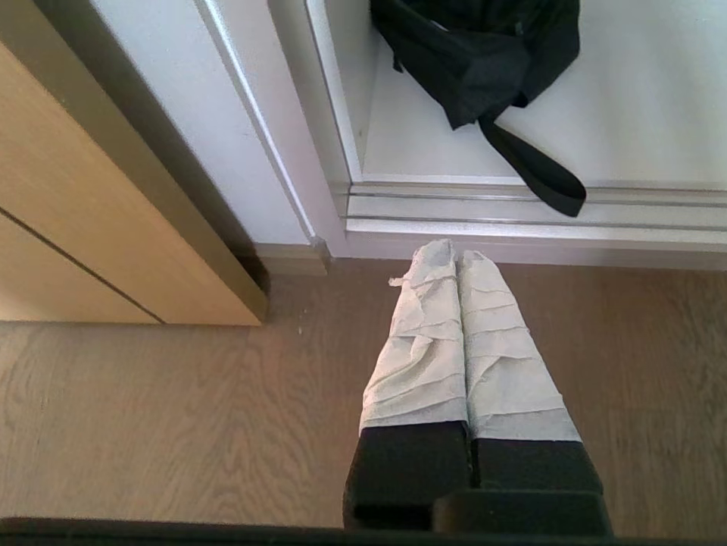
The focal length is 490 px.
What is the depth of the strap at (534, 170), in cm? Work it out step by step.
Real size ≈ 18.7 cm
Endpoints: (484, 135), (582, 204)
Size in pixels = √((582 - 484)² + (204 - 135)²) = 120 px
Distance = focal length · real size / size in pixels = 490 · 18.7 / 120 = 76.4 cm
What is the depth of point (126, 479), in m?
0.667
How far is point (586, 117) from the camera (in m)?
0.790
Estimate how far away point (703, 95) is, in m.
0.798
